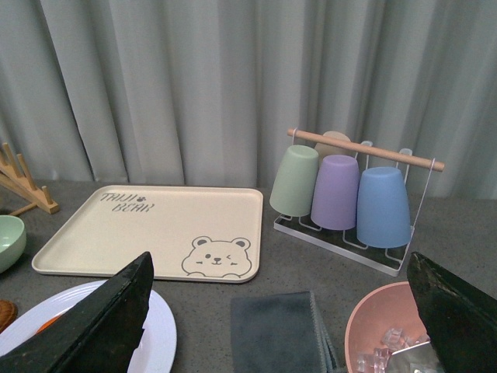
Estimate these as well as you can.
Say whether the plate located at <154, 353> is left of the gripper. yes
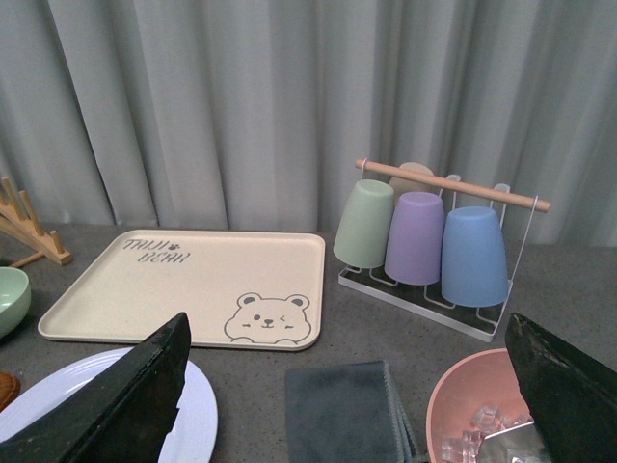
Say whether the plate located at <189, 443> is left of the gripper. yes
